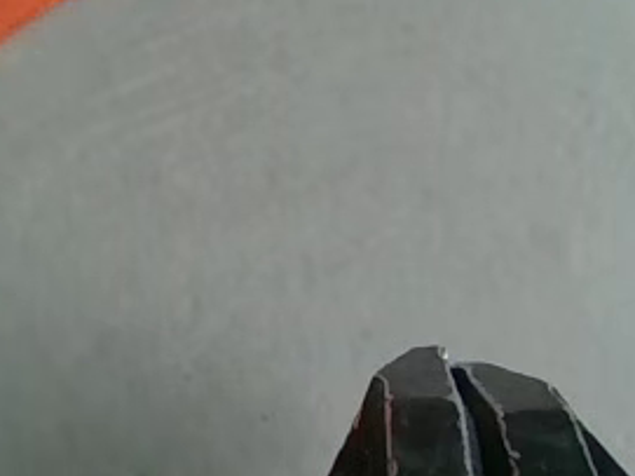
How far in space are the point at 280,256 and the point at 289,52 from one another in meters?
0.03

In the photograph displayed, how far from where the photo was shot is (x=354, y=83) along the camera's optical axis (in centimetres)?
13.7

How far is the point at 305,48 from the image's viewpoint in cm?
13.7

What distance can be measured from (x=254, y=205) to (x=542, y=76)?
0.05m

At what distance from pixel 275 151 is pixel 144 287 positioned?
0.03 meters

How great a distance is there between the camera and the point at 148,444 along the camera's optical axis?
117 mm

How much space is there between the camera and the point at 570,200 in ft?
0.46

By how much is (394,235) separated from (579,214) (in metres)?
0.03

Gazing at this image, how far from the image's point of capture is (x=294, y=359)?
4.90 inches

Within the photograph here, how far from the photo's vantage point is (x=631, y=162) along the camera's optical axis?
0.468 feet

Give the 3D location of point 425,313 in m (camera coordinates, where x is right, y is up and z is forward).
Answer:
(0.016, -0.011, 0.131)

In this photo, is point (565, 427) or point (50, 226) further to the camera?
point (50, 226)

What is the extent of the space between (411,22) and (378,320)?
0.153ft

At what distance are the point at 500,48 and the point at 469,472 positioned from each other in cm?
8.9

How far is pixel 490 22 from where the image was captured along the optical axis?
0.474 feet

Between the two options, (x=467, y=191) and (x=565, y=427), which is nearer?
(x=565, y=427)

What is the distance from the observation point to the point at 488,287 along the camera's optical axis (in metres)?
0.13

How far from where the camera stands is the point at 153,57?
13.2 cm

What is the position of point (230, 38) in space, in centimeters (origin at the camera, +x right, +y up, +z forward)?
(-1.2, 2.9, 13.5)

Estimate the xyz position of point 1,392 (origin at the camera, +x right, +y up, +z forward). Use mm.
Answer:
(-39, -19, 116)
